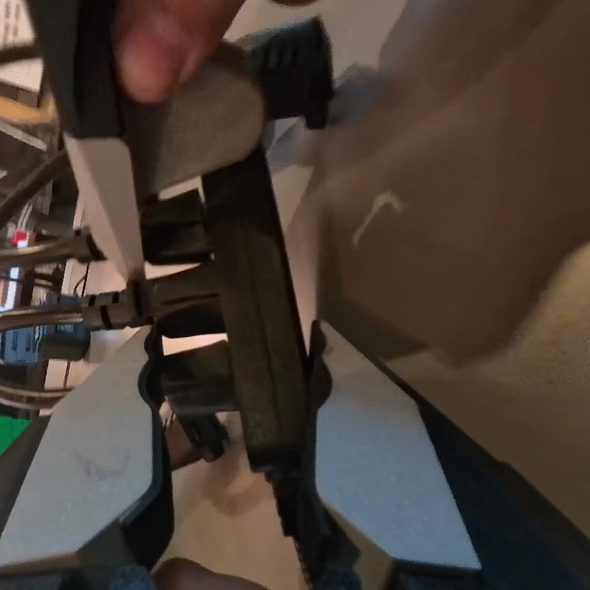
How far is the spot at column 27, row 212 located from the spot at column 151, row 229 (cm)? Roughly is fine. ~188 cm
The spot at column 104, row 542 to the spot at column 377, row 578, how far (cm)? Roughly is fine. My estimate is 4 cm.
Determine the distance from the spot at column 33, row 294 to the spot at column 116, row 46. Report lengths in cm. Roughly is fine. I get 171 cm.
Depth of the spot at column 151, row 229 from the viewer (cm)? Roughly is fine. Approximately 14 cm.
What's the range from the camera to the spot at column 116, row 46 (cm)? Roughly is fine. It's about 10 cm away.
In terms of depth, which comes first from the camera: the spot at column 377, row 578 or the spot at column 33, row 294? The spot at column 377, row 578, it seems.
